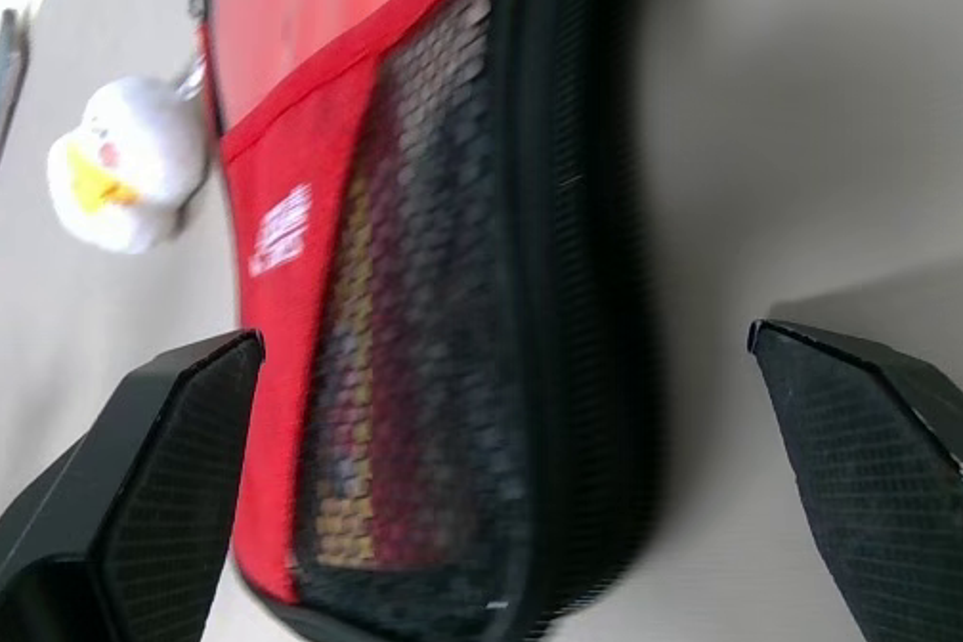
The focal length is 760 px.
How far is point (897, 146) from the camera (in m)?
0.089
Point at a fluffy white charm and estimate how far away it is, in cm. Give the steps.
Position in the image: (130, 165)
Edge pixels: (73, 132), (188, 196)
Apparent size = √((188 - 73)² + (196 - 132)²) = 132 px
Actual size ≈ 4.5 cm
Distance = focal length × actual size / apparent size = 760 × 4.5 / 132 = 25.9 cm
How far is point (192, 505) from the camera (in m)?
0.075
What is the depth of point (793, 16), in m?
0.098
